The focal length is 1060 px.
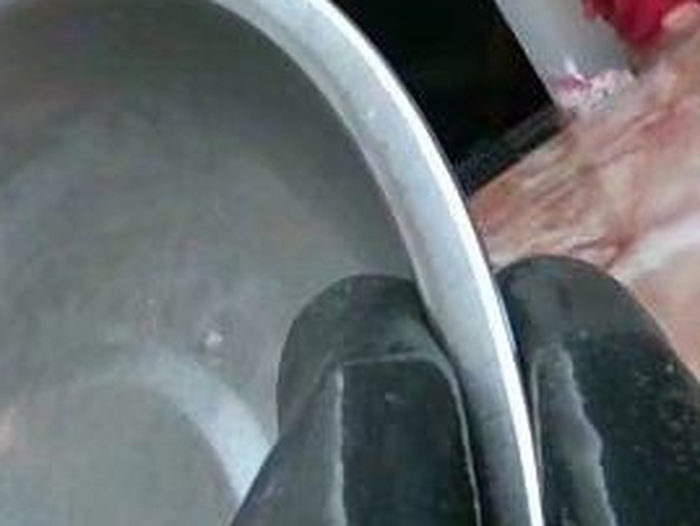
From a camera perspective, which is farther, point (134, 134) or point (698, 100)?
point (698, 100)

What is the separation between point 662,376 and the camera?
69 mm

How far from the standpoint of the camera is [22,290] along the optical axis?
18.0 cm

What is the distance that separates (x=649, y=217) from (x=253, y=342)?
537mm

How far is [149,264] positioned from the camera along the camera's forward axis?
15.8 cm

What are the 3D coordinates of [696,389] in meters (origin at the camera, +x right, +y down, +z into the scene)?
(0.024, 0.009, 0.070)

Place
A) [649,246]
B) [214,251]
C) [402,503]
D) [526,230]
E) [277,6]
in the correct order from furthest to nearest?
1. [526,230]
2. [649,246]
3. [214,251]
4. [277,6]
5. [402,503]

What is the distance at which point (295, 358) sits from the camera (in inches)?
3.19

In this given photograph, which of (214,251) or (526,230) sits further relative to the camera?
(526,230)

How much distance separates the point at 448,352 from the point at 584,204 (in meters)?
0.677

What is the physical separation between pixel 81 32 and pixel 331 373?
0.314 ft

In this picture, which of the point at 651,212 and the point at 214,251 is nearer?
the point at 214,251

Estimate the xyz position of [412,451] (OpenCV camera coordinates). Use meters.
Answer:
(0.004, 0.012, 0.063)

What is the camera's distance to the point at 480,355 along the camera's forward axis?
0.075m

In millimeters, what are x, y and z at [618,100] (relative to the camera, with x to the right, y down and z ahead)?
(239, -144, 935)

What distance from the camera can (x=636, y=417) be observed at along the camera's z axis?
65 mm

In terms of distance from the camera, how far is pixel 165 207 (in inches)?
6.08

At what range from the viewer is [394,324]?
0.079 metres

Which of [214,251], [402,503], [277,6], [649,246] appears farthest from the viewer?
[649,246]

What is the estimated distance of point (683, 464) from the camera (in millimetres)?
62

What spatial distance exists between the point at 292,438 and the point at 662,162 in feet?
2.254

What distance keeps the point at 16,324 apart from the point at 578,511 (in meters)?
0.139

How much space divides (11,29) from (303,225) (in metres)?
0.059
